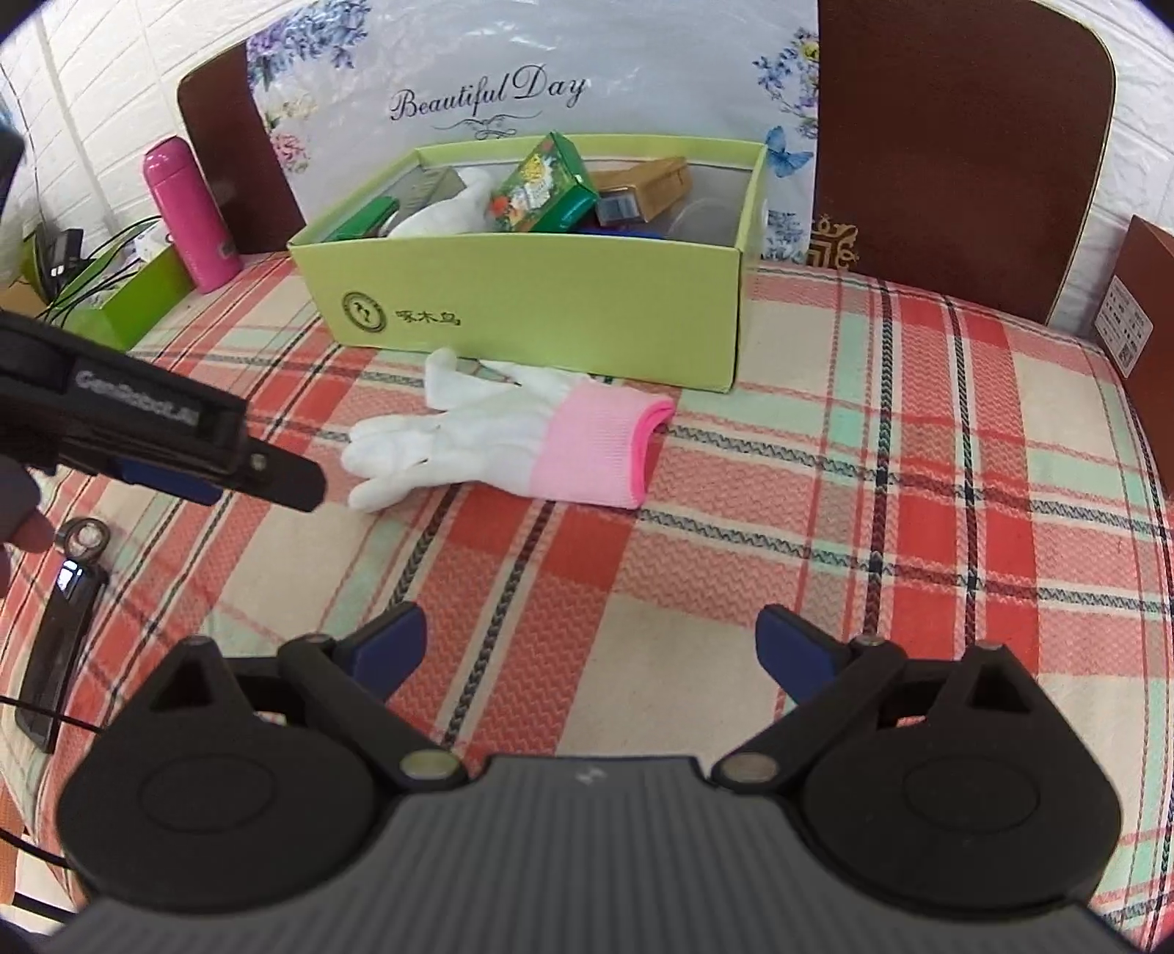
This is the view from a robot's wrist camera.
The pink cuff at pixel (593, 455) width (centimeters)?
Answer: 5.2 cm
For the pink bottle at pixel (173, 177) and the pink cuff at pixel (593, 455), which is farther from the camera?
Answer: the pink bottle
